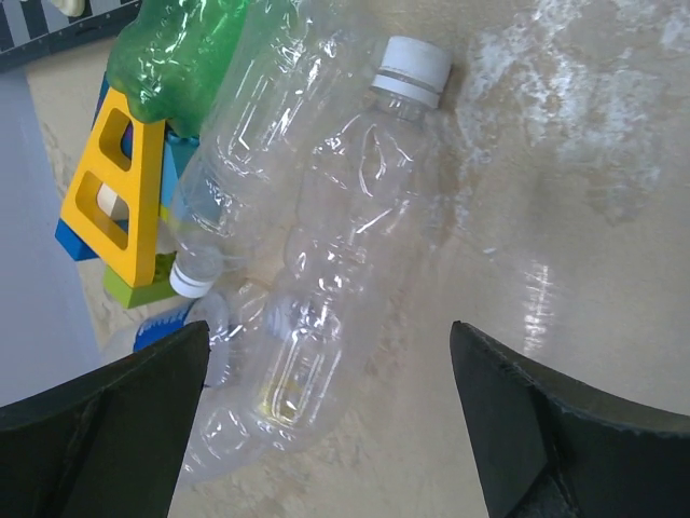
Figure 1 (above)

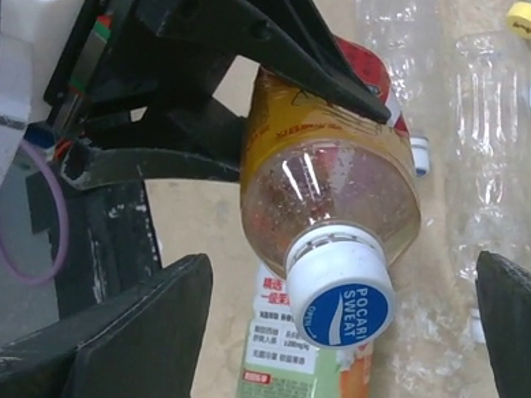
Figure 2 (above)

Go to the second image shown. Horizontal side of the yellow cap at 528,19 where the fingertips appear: left
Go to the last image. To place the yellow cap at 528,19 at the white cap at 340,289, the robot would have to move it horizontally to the left in the image.
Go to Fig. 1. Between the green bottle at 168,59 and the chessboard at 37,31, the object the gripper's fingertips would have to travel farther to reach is the chessboard.
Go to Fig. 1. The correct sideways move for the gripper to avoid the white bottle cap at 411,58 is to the left.
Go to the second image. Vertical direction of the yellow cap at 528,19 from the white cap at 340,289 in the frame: up
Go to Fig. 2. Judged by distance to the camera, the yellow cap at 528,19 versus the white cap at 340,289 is farther.
